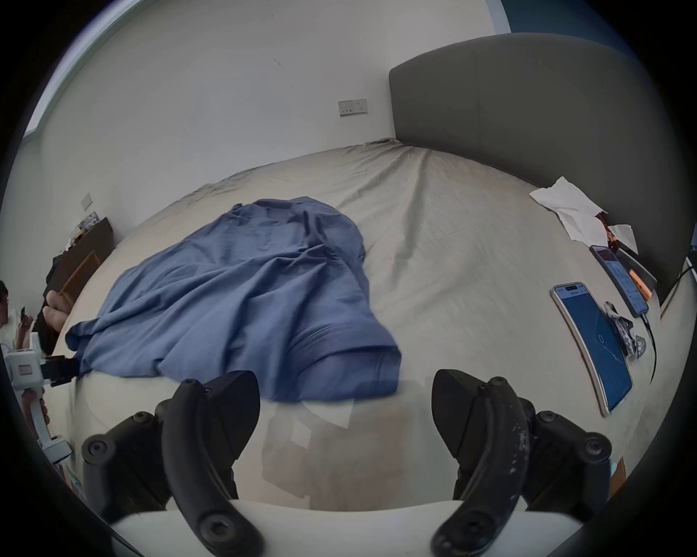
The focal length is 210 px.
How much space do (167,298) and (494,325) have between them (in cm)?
36.2

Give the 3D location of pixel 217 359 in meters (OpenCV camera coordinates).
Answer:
(-0.130, 0.080, 0.168)

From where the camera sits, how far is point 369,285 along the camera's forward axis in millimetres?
204

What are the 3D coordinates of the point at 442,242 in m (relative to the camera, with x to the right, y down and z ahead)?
(0.119, -0.046, 0.241)

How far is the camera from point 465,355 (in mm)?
135

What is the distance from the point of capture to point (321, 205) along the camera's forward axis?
320 millimetres

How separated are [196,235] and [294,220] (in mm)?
241

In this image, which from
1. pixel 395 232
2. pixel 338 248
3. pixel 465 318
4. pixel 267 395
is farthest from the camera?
pixel 395 232

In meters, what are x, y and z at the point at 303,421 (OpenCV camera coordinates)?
(-0.031, 0.097, 0.116)

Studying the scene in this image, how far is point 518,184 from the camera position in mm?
394

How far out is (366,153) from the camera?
80.3 cm

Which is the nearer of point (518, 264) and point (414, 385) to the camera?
point (414, 385)

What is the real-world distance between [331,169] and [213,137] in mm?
916

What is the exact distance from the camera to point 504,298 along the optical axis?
16.5cm

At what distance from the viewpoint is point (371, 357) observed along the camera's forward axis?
0.443 ft

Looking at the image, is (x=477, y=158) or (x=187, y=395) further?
(x=477, y=158)

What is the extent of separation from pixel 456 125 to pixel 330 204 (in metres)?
0.673

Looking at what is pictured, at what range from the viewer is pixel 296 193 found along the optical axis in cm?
47.1

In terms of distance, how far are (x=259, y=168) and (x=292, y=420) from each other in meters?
1.235

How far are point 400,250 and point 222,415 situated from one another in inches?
9.08

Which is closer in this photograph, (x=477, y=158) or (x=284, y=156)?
(x=477, y=158)

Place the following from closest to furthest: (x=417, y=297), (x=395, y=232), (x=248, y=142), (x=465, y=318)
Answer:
(x=465, y=318), (x=417, y=297), (x=395, y=232), (x=248, y=142)

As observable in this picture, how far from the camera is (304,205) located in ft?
1.076
